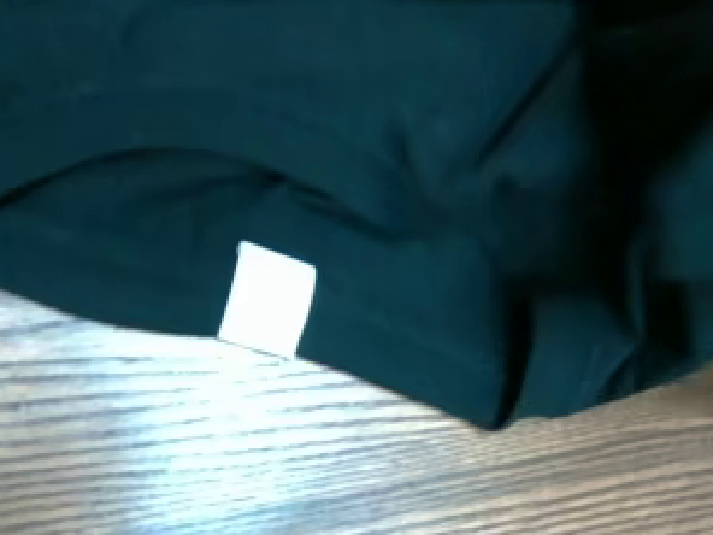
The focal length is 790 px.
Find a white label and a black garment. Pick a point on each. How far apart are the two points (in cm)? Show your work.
White label: pixel (268, 292), depth ≈ 26.0 cm
Black garment: pixel (600, 181), depth ≈ 29.8 cm
Gap across the image ≈ 13.1 cm
Depth gap = 29.8 − 26.0 = 3.8 cm
Total distance = √(gap across the image² + depth gap²) = √(13.1² + 3.8²) = 13.6 cm
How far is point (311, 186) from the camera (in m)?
0.264
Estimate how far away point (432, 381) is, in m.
0.270
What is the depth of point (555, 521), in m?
0.276
